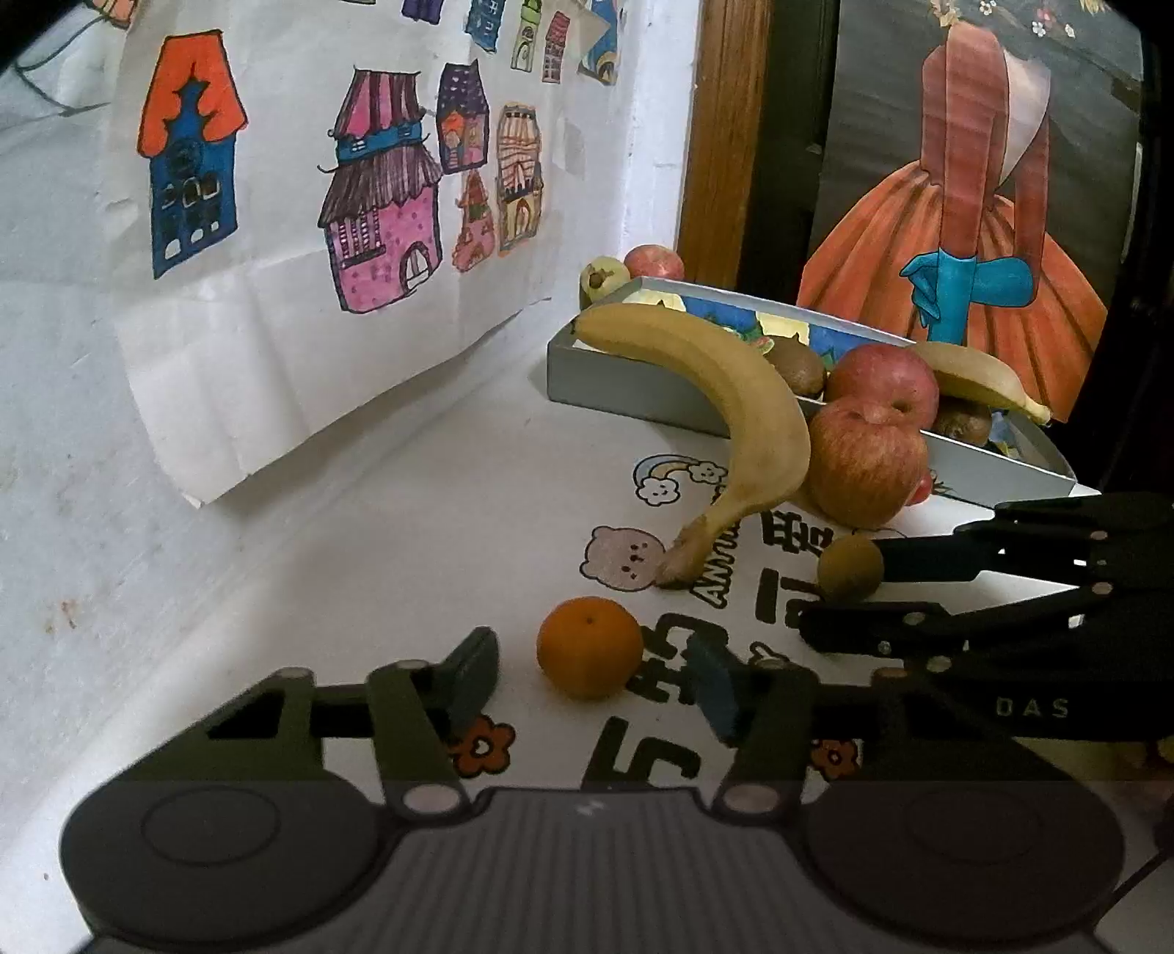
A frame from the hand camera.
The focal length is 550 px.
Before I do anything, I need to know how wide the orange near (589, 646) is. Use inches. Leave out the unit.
1.2

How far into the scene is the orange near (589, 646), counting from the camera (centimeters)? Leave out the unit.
15.0

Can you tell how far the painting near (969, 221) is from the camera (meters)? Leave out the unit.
0.607

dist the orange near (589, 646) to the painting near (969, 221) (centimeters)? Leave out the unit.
89.5

